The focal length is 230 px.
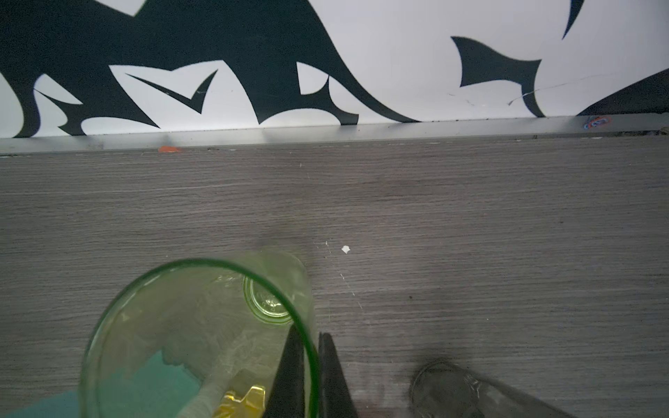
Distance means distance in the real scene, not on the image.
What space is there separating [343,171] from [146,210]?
0.707ft

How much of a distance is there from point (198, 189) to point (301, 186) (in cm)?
11.3

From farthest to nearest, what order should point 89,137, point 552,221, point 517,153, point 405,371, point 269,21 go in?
1. point 89,137
2. point 517,153
3. point 552,221
4. point 405,371
5. point 269,21

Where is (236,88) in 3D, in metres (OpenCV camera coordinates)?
(-0.085, -0.114, 0.234)

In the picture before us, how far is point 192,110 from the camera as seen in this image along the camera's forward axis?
262 mm

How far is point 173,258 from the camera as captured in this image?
238 millimetres

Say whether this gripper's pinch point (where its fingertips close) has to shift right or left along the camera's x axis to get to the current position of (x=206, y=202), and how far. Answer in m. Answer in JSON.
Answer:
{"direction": "left", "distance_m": 0.123}

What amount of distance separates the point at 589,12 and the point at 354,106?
188mm

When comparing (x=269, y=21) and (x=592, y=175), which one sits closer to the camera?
(x=269, y=21)

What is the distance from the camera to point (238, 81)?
22.6 centimetres

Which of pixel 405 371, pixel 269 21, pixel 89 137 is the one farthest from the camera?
pixel 89 137

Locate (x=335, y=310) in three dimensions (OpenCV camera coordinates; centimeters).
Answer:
(1.3, 8.8, 22.1)

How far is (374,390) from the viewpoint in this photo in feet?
0.668

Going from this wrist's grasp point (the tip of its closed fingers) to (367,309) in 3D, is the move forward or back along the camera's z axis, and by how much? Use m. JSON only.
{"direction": "forward", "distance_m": 0.126}

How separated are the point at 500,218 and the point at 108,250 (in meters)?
0.407

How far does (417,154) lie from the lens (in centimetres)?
26.2

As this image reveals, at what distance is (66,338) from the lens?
0.221 meters

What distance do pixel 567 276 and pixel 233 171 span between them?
352mm

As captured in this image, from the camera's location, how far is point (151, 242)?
0.798ft

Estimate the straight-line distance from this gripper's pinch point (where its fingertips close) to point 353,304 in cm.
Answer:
13.5

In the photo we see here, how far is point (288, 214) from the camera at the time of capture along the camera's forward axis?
0.247 metres

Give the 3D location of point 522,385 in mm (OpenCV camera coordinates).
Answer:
(175, 142, 203)

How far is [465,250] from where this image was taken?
234mm

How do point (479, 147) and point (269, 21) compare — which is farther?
point (479, 147)

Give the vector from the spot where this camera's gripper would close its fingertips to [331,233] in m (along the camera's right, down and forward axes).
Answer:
(0.011, -0.029, 0.146)

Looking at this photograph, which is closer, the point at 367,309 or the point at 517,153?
the point at 367,309

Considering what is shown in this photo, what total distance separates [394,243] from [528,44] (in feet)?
0.642
